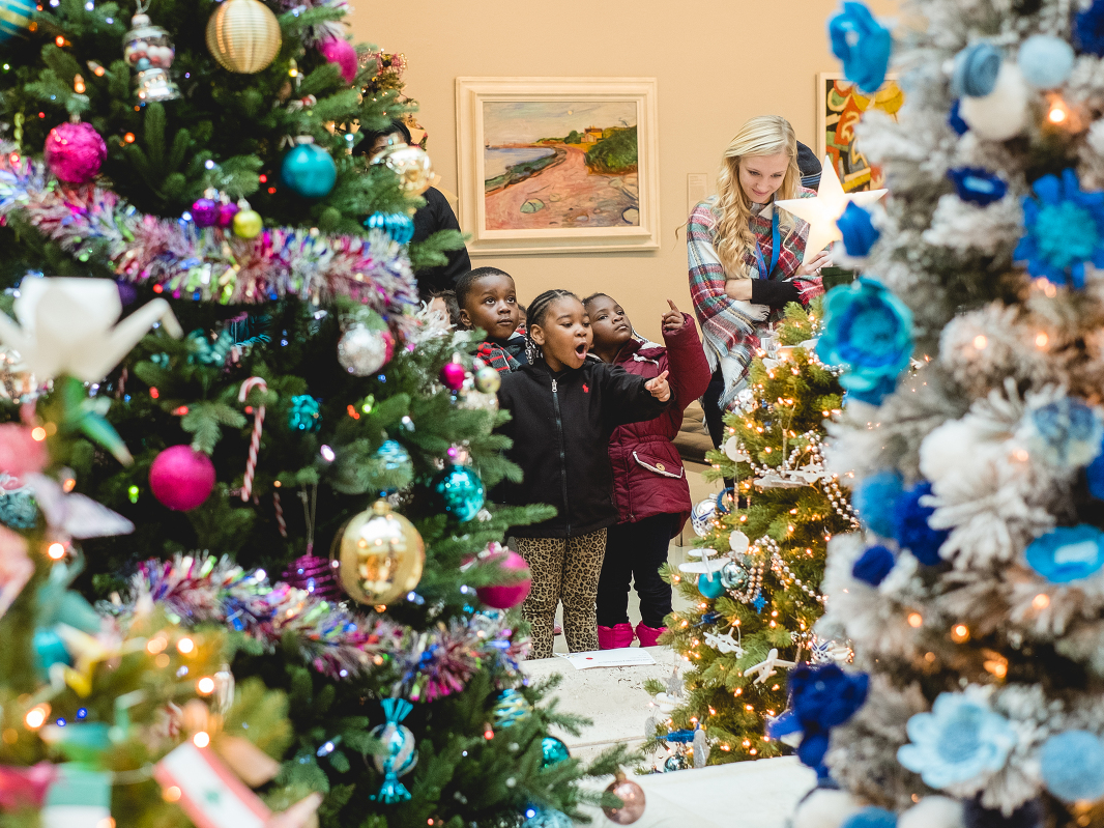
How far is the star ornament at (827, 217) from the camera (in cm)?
412.7
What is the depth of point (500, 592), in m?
3.202
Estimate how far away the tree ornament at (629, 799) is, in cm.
331.0
